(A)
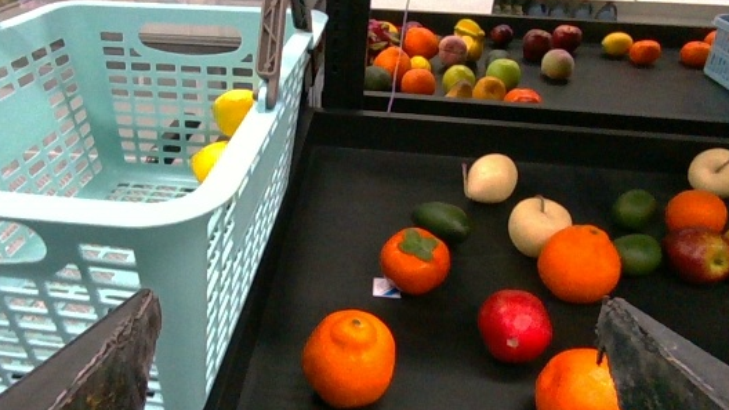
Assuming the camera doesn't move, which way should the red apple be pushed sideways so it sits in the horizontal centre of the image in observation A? left
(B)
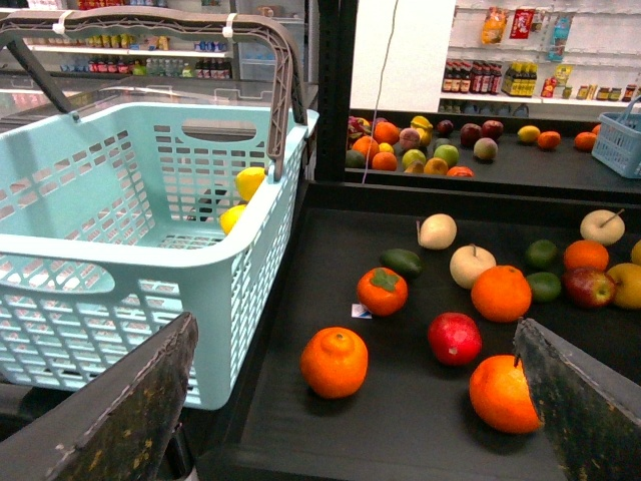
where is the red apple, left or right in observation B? right
